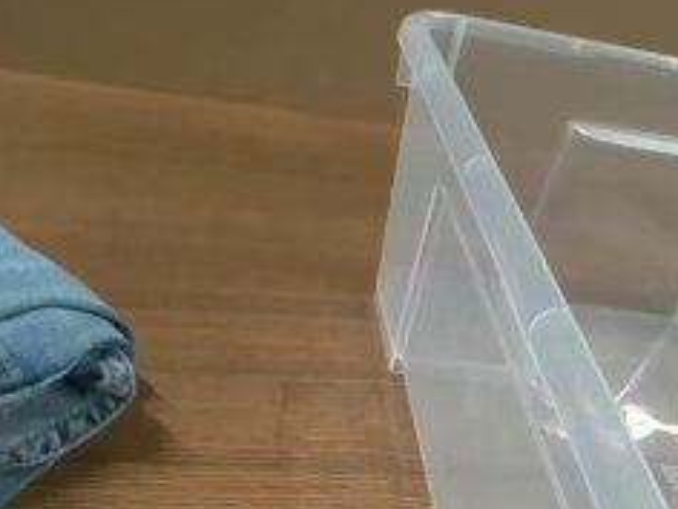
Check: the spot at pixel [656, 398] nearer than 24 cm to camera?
No
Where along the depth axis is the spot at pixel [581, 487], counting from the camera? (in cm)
18.9 cm
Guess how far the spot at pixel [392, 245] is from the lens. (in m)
0.425 m
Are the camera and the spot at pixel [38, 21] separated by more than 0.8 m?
No
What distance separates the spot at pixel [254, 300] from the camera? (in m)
0.437 m
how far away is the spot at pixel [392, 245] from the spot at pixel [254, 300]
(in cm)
6.9 cm
